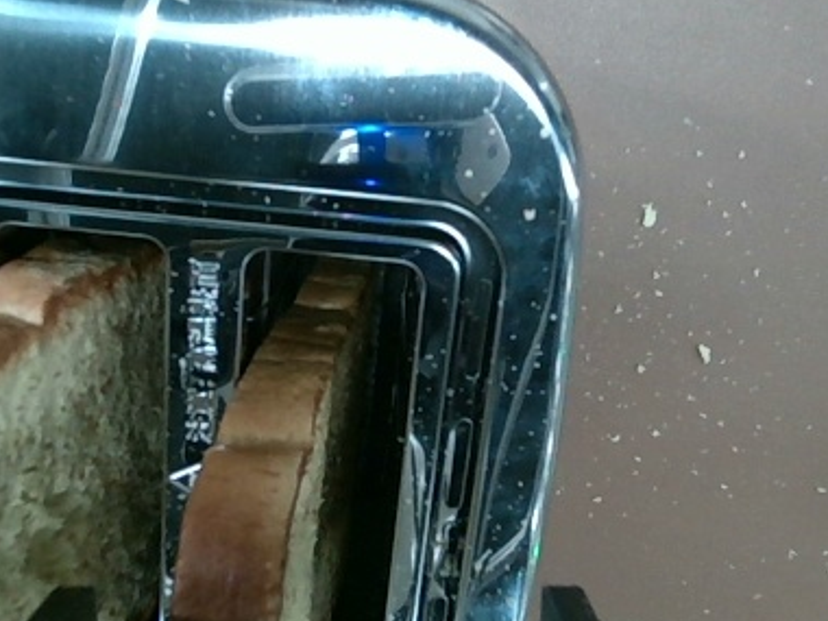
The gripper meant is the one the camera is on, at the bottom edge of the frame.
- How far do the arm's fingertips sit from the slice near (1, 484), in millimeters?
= 64
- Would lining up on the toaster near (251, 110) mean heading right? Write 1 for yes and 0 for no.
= 0
